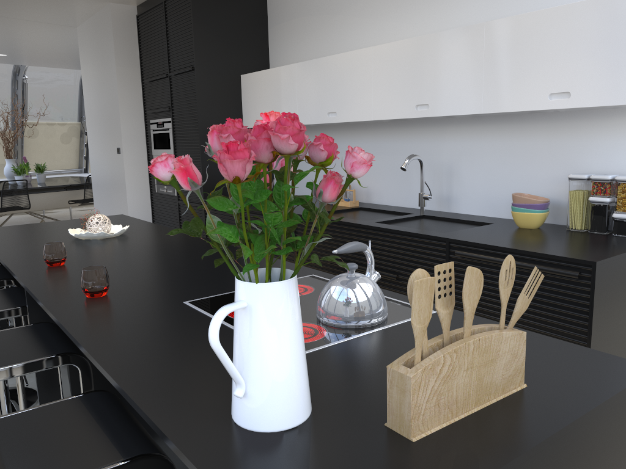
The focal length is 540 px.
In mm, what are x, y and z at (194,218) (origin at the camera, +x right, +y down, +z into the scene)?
(-220, -30, 1008)

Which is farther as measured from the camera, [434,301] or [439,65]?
[439,65]

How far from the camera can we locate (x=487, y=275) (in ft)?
9.01

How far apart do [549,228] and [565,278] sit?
0.79 m

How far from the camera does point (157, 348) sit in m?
1.46

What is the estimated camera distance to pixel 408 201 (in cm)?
421

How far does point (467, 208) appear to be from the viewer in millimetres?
3778

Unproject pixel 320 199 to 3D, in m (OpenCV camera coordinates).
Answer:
(0.01, -0.06, 0.99)

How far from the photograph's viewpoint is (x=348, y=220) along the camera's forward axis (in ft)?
11.9

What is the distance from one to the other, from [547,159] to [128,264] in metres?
2.46

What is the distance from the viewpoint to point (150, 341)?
1510mm

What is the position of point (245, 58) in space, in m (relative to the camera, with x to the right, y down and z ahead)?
(-0.66, -1.73, 5.32)

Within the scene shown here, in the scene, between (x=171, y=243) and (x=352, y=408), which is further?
(x=171, y=243)

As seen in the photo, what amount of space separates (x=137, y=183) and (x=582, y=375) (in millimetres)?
5748

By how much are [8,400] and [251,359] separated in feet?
6.47

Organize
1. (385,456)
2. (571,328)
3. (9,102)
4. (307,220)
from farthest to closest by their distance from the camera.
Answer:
(9,102) → (571,328) → (307,220) → (385,456)

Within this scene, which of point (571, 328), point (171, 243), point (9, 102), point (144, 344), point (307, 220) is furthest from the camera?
point (9, 102)

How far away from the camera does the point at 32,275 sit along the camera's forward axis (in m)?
2.31

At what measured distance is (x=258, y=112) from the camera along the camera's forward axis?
16.8ft

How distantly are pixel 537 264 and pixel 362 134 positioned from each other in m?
2.33

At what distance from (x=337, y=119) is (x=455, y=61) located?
1167mm

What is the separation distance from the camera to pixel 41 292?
204 cm

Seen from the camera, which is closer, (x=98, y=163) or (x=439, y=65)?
(x=439, y=65)
